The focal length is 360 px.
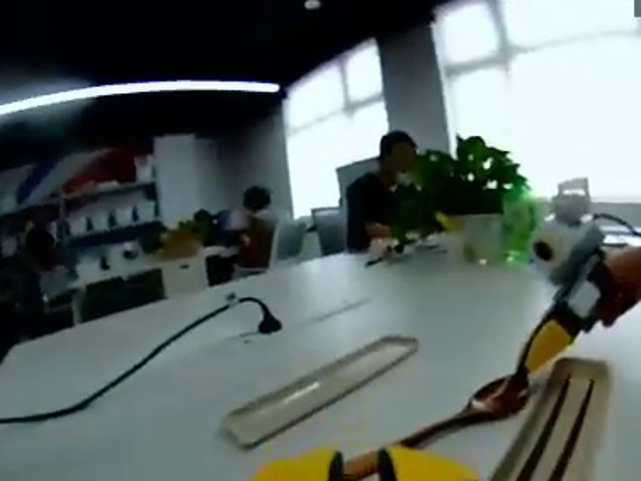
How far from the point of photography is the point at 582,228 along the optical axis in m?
0.290

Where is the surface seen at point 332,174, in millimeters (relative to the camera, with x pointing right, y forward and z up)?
(126, 4059, 766)

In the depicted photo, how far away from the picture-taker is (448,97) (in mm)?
2711

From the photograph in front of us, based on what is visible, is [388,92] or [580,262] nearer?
[580,262]

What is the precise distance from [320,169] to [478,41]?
7.714ft

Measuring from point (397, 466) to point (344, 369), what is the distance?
298 mm

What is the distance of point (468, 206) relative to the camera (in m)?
0.964

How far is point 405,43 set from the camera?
293.7 centimetres

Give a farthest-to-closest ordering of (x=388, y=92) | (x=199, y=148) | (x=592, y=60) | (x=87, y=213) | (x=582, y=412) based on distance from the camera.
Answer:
(x=199, y=148) > (x=87, y=213) > (x=388, y=92) > (x=592, y=60) > (x=582, y=412)

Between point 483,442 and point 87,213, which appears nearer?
point 483,442

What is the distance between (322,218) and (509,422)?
6.386 ft

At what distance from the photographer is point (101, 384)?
397mm

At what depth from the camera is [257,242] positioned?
2995 millimetres

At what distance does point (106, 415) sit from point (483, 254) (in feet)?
2.975

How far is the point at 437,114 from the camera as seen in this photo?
9.242 ft

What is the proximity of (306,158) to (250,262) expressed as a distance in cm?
183.9

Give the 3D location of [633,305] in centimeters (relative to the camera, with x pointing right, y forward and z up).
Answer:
(34.1, 27.3, -5.7)

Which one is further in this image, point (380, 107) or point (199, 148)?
point (199, 148)

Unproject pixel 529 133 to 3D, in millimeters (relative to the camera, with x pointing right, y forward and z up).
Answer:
(1480, 2198, 844)

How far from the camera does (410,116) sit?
9.984 ft

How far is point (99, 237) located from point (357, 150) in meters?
3.646

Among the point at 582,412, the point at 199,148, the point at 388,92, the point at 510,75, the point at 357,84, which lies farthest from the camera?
the point at 199,148

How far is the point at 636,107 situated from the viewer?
149.2cm
